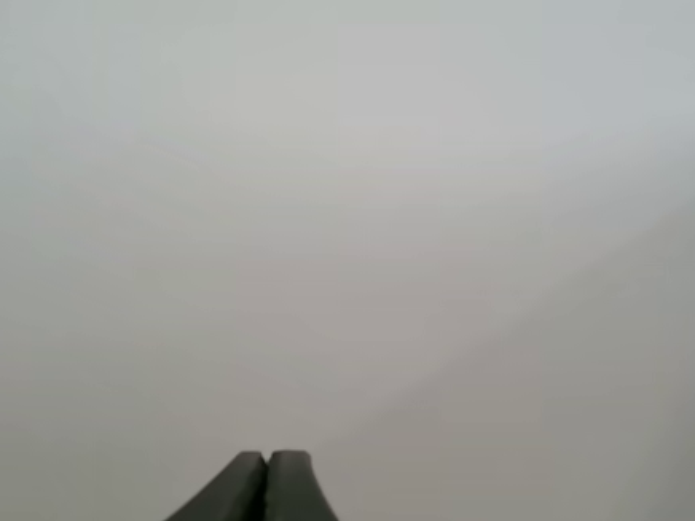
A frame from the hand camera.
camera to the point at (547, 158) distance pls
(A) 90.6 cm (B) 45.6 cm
(B) 45.6 cm
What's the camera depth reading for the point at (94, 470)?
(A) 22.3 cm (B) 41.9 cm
(B) 41.9 cm
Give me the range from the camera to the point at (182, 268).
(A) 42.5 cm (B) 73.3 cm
(A) 42.5 cm
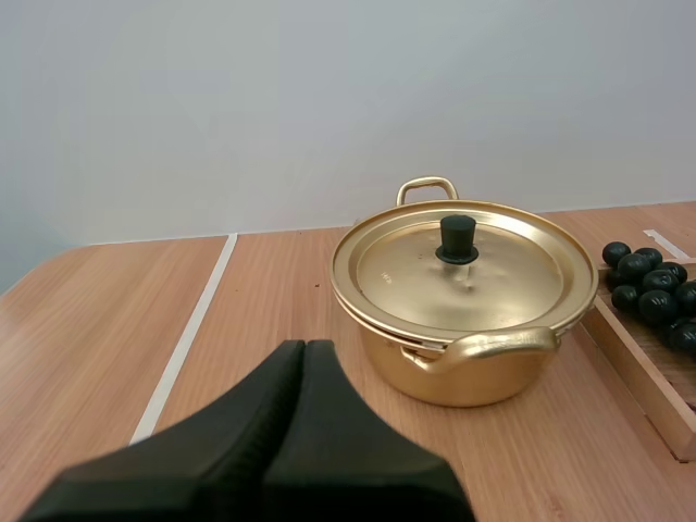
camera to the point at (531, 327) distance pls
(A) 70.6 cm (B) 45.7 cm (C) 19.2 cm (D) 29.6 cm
(C) 19.2 cm
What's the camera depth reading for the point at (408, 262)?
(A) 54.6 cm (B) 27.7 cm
(B) 27.7 cm
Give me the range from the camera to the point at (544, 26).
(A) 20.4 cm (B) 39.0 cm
(B) 39.0 cm
